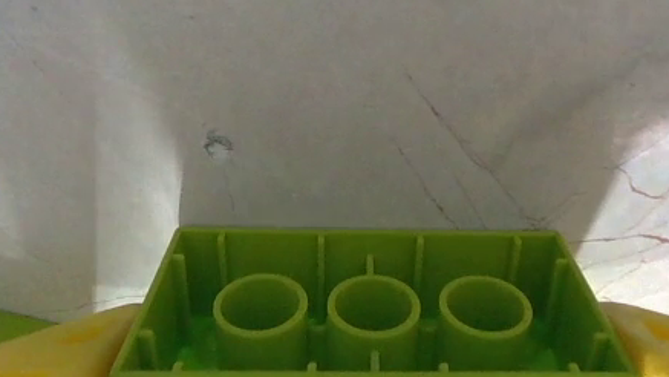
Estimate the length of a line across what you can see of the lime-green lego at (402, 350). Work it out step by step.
True span ≈ 6.3 cm
Edge pixels: (121, 350), (622, 350)
Span in the image = 622 - 121 = 501 px
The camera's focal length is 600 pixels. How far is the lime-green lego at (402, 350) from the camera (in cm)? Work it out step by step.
Depth = focal length * true span / span in the image = 600 * 6.3 / 501 = 7.5 cm
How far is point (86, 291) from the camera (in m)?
0.10
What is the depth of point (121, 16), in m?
0.09
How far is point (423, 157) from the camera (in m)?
0.10
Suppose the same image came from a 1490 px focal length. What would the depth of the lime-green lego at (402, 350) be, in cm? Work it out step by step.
Depth = focal length * true span / span in the image = 1490 * 6.3 / 501 = 18.7 cm
